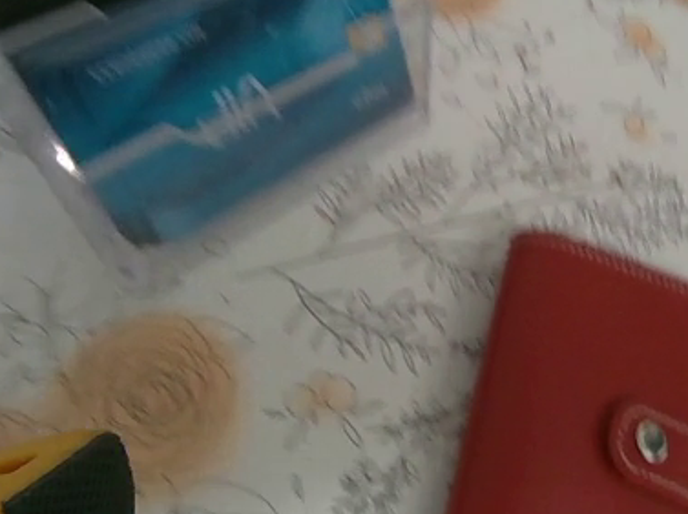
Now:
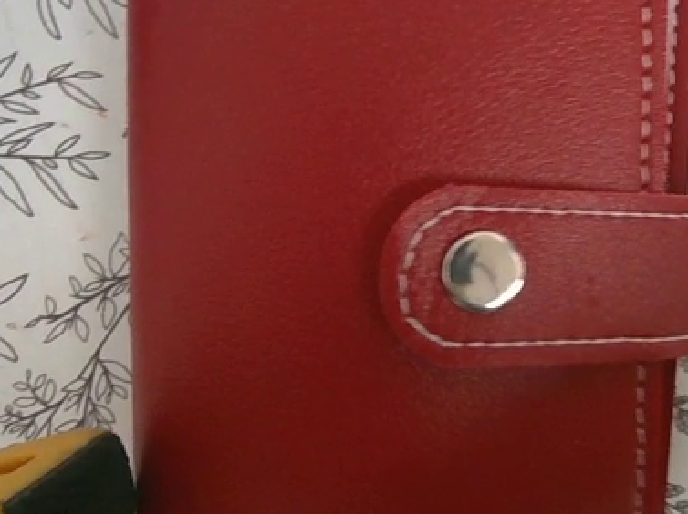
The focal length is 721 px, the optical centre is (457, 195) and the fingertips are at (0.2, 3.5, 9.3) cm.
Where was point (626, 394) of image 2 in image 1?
out of view
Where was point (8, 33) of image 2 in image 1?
[410, 280]
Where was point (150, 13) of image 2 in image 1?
[511, 303]
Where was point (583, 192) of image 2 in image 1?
[685, 423]
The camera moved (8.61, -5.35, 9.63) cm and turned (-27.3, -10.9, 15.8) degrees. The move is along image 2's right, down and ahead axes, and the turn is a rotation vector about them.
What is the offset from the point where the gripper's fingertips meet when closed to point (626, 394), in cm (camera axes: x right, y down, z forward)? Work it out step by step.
Same point in image 1: out of view, so can't triangulate
Depth by eye: about 9.6 cm
Right of the camera = (x - centre x) * depth / focal length = (626 - 457) * 9.6 / 721 = 2.3 cm
Down from the camera = (y - centre y) * depth / focal length = (394 - 195) * 9.6 / 721 = 2.6 cm
Offset = (right, down, depth) - fingertips = (2.3, 2.6, 9.6) - (0.2, 3.5, 9.3) = (2.1, -0.9, 0.3) cm
Between the fingers? maybe
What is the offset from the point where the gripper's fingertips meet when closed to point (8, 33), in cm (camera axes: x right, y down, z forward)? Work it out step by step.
Same point in image 1: (410, 280)
Lens distortion: small
Without the rotation = (410, 280) rotated by (27.3, 10.9, -15.8) degrees = (526, -82)
Parallax in x = 526 - 8 = 518 px
Pixels from centre = 526 - 457 = 69 px
Depth = (focal length * move right - pixels from centre * move ahead) / parallax = (721 * 8.61 - 69 * 9.63) / 518 = (6207.81 - 664.47) / 518 = 5543.34 / 518 = 10.7 cm
Right of the camera = (x - centre x) * depth / focal length = (8 - 457) * 10.7 / 721 = -6.7 cm
Down from the camera = (y - centre y) * depth / focal length = (33 - 195) * 10.7 / 721 = -2.4 cm
Offset = (right, down, depth) - fingertips = (-6.7, -2.4, 10.7) - (0.2, 3.5, 9.3) = (-6.9, -5.9, 1.4) cm
Between the fingers? no
